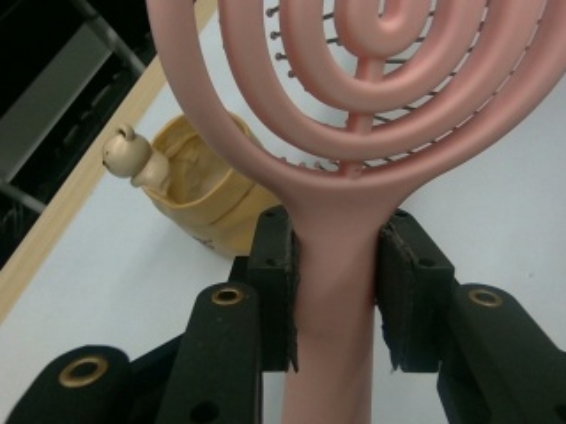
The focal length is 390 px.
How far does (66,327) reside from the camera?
300 millimetres

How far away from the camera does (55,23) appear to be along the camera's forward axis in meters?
1.545

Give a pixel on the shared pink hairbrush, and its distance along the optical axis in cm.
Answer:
[367, 106], 7.3 cm

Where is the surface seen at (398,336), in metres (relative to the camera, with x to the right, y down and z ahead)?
(0.024, 0.026, 0.078)

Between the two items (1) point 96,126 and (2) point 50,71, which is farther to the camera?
(1) point 96,126

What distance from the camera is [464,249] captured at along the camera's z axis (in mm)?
204

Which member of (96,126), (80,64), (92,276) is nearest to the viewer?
(92,276)

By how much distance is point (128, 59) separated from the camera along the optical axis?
177.1cm

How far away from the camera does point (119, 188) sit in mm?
366

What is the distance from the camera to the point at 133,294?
28.9cm

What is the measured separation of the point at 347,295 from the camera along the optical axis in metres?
0.090

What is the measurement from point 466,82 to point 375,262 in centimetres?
4.4

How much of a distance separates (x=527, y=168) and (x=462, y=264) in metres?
0.069

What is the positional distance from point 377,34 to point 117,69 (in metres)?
2.192

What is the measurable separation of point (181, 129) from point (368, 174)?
187 millimetres

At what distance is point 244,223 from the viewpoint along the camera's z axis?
0.220m

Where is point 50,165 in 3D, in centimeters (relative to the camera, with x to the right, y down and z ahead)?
(-110.5, -22.3, 186.4)

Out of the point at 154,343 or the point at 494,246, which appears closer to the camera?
the point at 494,246
